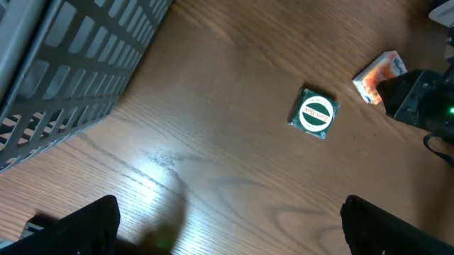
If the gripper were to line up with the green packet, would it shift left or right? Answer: right
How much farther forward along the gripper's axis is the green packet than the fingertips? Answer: 26.3 centimetres
